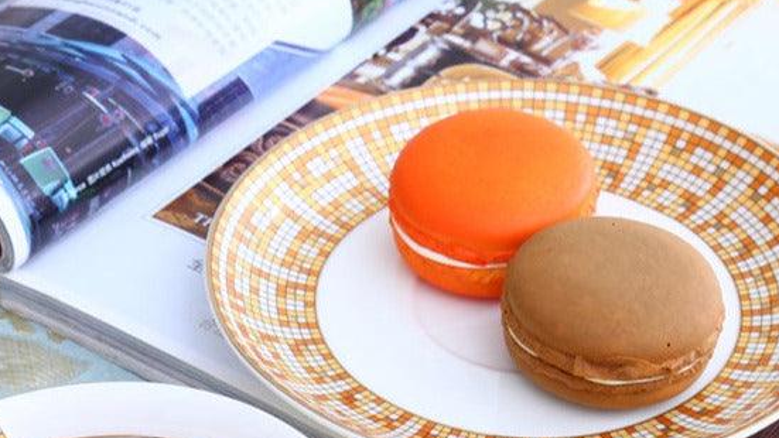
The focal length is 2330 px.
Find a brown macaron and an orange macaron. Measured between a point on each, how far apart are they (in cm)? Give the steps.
Brown macaron: pixel (610, 311), depth ≈ 51.5 cm
Orange macaron: pixel (484, 194), depth ≈ 54.9 cm
Gap across the image ≈ 3.9 cm
Depth gap = 54.9 − 51.5 = 3.4 cm
Straight-line distance = √(gap across the image² + depth gap²) = √(3.9² + 3.4²) = 5.2 cm
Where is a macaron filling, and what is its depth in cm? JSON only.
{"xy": [605, 379], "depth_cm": 51.4}
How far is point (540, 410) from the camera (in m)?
0.53
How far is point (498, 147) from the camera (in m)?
0.56
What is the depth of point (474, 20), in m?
0.67
